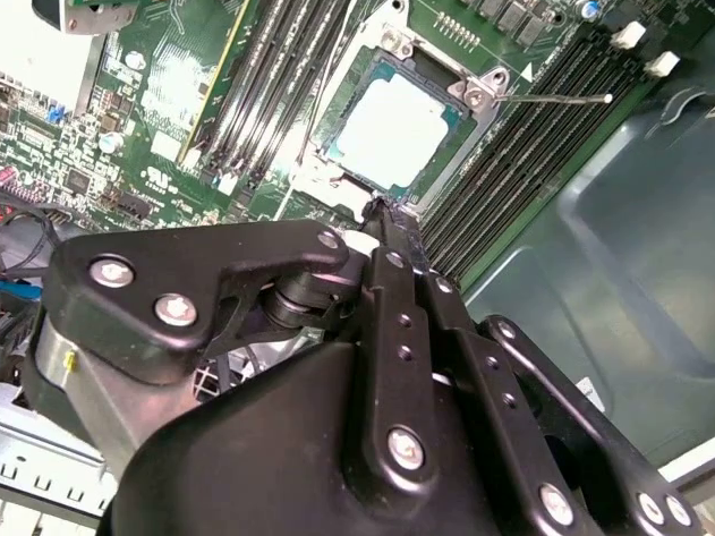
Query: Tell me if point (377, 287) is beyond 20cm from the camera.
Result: no
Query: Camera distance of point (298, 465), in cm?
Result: Roughly 6.4cm from the viewpoint.
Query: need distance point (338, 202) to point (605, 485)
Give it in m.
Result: About 0.175m apart.
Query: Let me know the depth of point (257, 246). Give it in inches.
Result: 3.9in or so.
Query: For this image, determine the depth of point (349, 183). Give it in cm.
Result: It's about 23.3cm away.
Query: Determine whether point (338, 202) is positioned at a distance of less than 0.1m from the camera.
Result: no
